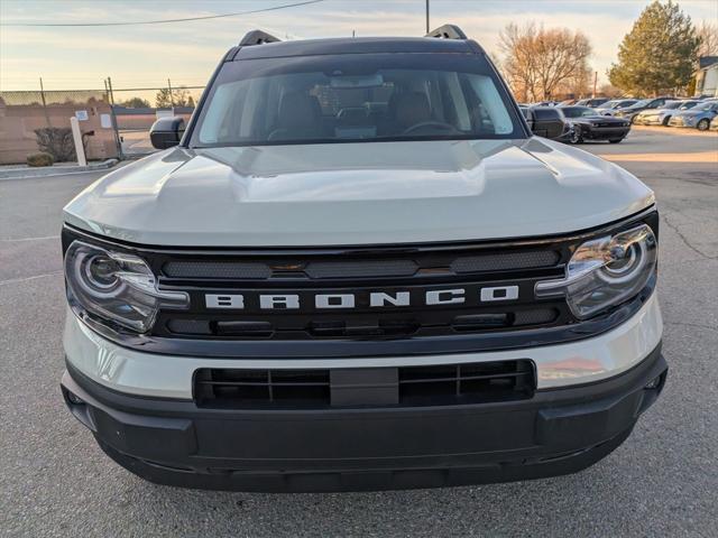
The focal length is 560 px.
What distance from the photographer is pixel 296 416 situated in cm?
154

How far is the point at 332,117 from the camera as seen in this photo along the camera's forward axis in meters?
2.89

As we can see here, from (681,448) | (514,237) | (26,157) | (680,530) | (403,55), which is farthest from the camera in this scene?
(26,157)

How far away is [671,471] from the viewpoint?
91.8 inches

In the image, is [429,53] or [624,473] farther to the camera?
[429,53]

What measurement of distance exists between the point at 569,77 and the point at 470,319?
3140 inches

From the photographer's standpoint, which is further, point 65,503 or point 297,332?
point 65,503

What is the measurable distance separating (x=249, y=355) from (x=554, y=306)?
2.86ft

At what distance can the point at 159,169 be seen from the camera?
2.17 metres

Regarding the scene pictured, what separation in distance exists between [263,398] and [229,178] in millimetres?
762

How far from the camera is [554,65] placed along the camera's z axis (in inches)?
2756

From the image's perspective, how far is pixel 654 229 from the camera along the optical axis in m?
1.74

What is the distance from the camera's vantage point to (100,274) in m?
1.69

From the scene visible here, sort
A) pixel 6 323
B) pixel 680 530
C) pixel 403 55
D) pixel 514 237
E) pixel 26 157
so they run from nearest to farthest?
1. pixel 514 237
2. pixel 680 530
3. pixel 403 55
4. pixel 6 323
5. pixel 26 157

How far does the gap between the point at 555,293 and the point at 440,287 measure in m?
0.34

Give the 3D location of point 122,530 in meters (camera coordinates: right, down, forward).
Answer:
(-0.89, 0.98, 2.09)

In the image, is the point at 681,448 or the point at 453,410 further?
the point at 681,448

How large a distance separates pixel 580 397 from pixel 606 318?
0.24 m

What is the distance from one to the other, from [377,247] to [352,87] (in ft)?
5.86

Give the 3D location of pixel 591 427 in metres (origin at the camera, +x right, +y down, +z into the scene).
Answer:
(0.67, 0.46, 1.61)

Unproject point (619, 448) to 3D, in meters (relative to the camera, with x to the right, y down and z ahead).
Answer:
(1.17, 0.81, 2.49)

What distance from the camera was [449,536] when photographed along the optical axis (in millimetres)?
2018

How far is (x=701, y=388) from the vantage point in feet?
9.85
